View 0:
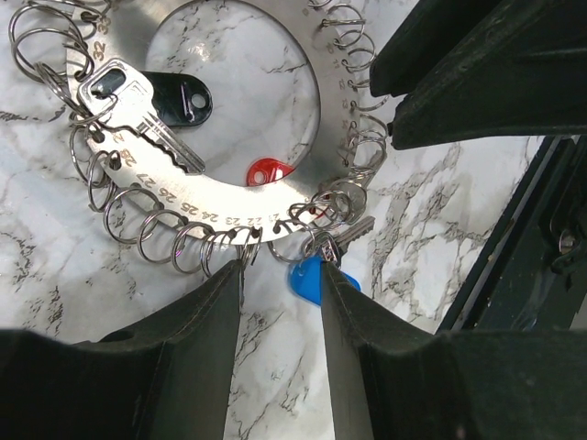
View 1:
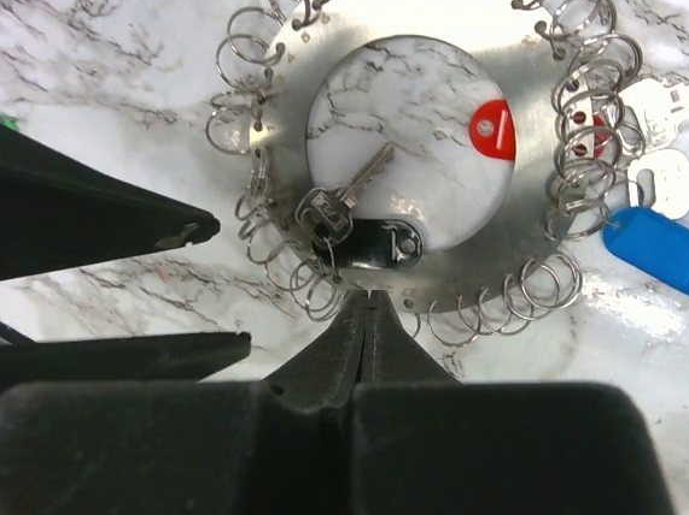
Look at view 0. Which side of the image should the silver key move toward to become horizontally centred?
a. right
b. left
a.
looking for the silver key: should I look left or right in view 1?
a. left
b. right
b.
